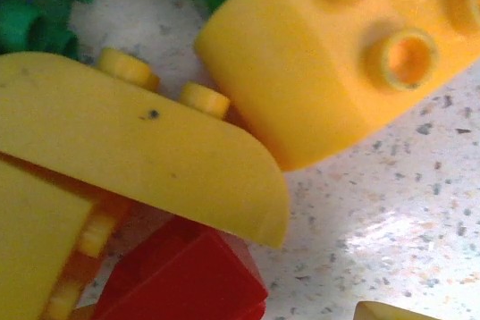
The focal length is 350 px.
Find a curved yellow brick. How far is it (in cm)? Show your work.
Position in the image: (52, 112)
Endpoints: (108, 189), (144, 89)
Span in the image = √((144 − 108)² + (189 − 89)²) = 106 px
Actual span ≈ 1.9 cm
Distance from the camera = focal length × actual span / span in the image = 350 × 1.9 / 106 = 6.3 cm
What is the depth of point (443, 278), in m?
0.109
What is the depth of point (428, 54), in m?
0.054
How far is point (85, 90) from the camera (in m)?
0.059
